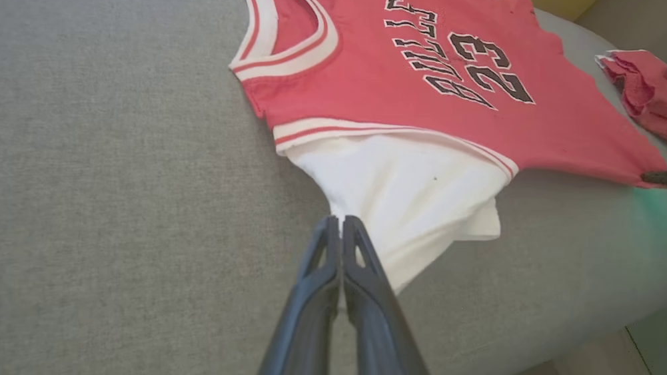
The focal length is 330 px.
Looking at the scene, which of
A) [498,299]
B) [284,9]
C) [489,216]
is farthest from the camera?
[284,9]

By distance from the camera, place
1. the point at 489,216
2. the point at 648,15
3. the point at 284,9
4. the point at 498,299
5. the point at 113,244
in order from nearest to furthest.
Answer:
the point at 113,244 → the point at 489,216 → the point at 498,299 → the point at 284,9 → the point at 648,15

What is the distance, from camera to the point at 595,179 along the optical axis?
323mm

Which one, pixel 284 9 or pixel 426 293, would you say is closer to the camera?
pixel 426 293

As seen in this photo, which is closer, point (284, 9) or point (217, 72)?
point (217, 72)

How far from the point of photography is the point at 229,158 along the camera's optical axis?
0.638 ft

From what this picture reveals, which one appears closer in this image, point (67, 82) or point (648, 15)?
point (67, 82)

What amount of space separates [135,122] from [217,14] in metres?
0.113

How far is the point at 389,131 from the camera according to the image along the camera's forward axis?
19.0cm

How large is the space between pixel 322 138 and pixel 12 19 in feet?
0.672

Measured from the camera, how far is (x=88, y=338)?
0.455ft

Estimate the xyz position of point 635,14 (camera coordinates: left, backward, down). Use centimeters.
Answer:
(-68.6, -70.5, -39.6)

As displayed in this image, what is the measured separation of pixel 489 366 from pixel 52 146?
0.293m

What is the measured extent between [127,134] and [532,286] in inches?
11.64

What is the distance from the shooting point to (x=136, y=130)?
0.602 feet

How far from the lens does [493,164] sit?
19.5 cm

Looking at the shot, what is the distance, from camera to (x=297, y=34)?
263 millimetres

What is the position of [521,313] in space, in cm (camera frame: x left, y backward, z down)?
(-14.0, -23.4, 9.4)

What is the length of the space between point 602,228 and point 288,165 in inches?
12.03

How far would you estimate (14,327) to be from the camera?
13.0 cm

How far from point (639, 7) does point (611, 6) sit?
6.0 centimetres

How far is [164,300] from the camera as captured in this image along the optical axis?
156 mm

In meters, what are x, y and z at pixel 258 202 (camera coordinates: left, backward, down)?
(0.043, -0.190, 0.009)
